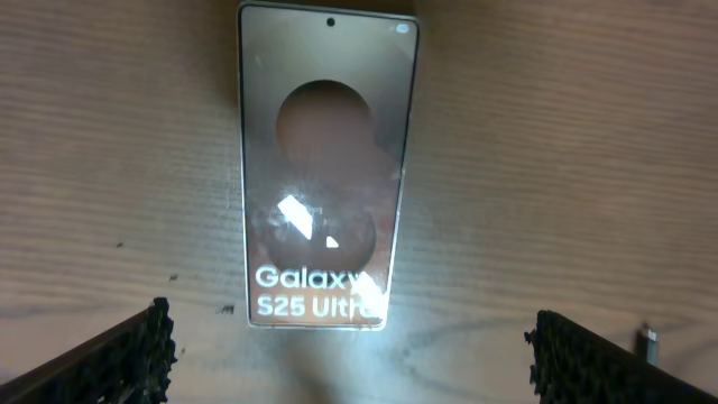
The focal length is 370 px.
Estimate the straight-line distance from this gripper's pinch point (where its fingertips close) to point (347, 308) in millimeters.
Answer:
109

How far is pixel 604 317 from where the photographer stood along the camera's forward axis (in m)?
0.241

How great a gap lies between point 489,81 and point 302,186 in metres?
0.104

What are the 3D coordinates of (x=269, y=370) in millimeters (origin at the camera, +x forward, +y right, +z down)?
(227, -58, 105)

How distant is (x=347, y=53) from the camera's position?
15.5cm

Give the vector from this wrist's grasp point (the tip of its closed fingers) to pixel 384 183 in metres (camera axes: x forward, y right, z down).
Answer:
(0.083, 0.012, -0.043)

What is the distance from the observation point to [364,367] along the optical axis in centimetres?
23.5

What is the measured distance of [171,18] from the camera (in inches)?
6.02

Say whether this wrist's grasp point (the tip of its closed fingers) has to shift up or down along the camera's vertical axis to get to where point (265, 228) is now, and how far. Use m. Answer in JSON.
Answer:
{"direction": "up", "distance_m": 0.021}

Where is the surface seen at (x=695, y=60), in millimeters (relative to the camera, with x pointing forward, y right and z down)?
(184, 169, -73)

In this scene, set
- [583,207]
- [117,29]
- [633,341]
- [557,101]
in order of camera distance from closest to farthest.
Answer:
[117,29] → [557,101] → [583,207] → [633,341]

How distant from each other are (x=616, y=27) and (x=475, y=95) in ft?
0.244

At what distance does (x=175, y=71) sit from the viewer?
0.526ft

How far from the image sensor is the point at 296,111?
0.533 feet

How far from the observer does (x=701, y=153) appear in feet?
0.668

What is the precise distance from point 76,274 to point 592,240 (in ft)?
0.955

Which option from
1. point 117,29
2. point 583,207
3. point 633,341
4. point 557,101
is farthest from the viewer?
point 633,341

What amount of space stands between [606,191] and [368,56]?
0.156 m

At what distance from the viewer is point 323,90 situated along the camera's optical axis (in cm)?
16.0

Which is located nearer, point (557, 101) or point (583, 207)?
point (557, 101)

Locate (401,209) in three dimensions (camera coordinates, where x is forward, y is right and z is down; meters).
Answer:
(0.196, 0.021, 0.004)

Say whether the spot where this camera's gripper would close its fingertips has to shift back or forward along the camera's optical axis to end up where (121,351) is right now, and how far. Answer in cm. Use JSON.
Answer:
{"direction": "back", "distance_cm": 2.1}

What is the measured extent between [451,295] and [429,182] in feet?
0.248

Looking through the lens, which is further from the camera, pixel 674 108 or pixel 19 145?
pixel 674 108

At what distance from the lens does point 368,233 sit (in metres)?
0.186

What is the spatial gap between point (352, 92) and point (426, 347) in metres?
0.166
